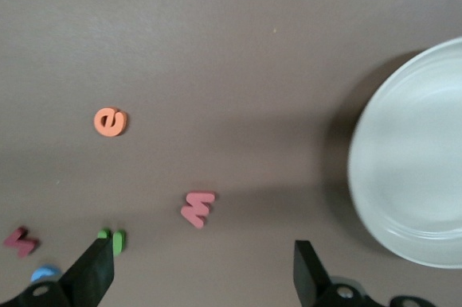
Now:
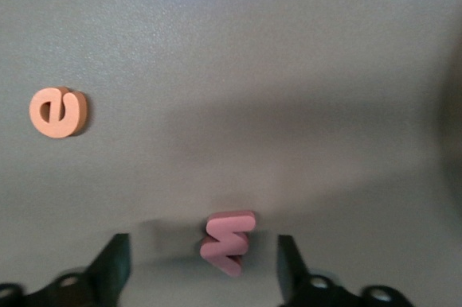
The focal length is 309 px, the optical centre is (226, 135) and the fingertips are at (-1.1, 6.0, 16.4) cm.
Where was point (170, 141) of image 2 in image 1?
[171, 146]
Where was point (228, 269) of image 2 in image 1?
[195, 222]
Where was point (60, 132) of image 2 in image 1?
[110, 133]
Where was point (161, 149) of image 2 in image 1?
[166, 149]
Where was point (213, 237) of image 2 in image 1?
[189, 203]
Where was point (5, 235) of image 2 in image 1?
[64, 190]
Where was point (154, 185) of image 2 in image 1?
[159, 170]
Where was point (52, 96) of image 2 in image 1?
[108, 112]
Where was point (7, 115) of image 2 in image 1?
[79, 119]
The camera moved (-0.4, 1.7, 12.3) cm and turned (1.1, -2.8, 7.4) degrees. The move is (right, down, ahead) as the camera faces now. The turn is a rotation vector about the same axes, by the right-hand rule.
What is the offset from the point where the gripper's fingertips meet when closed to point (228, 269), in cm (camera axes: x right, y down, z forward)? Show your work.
Match in image 1: (195, 222)
Lens distortion: small
Without the rotation = (195, 222) rotated by (-1.1, 2.8, -7.4) degrees = (222, 230)
Parallax in y = 230 - 269 = -39 px
Pixels from centre = 230 - 135 = 95 px
Depth = (focal length × move down - pixels from centre × move ahead) / parallax = (309 × 1.7 - 95 × 12.3) / (-39) = (525.3 - 1168.5) / (-39) = -643.2 / (-39) = 16.5 cm
Right of the camera = (x - centre x) × depth / focal length = (228 - 226) × 16.5 / 309 = 0.1 cm
Down from the camera = (y - centre y) × depth / focal length = (269 - 135) × 16.5 / 309 = 7.2 cm
Offset = (right, down, depth) - fingertips = (0.1, 7.2, 16.5) - (-1.1, 6.0, 16.4) = (1.2, 1.2, 0.1) cm
Between the fingers? maybe
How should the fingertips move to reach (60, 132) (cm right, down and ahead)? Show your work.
Match in image 1: (110, 133)
Lens distortion: small
Without the rotation = (110, 133) rotated by (-1.1, 2.8, -7.4) degrees = (128, 153)
Parallax in x = 128 - 60 = 68 px
Pixels from centre = 128 - 226 = -98 px
Depth = (focal length × move right - pixels from centre × move ahead) / parallax = (309 × (-0.4) - (-98) × 12.3) / 68 = (-123.6 - (-1205.4)) / 68 = 1081.8 / 68 = 15.9 cm
Right of the camera = (x - centre x) × depth / focal length = (60 - 226) × 15.9 / 309 = -8.5 cm
Down from the camera = (y - centre y) × depth / focal length = (132 - 135) × 15.9 / 309 = -0.2 cm
Offset = (right, down, depth) - fingertips = (-8.5, -0.2, 15.9) - (-1.1, 6.0, 16.4) = (-7.4, -6.2, -0.5) cm
Between the fingers? no
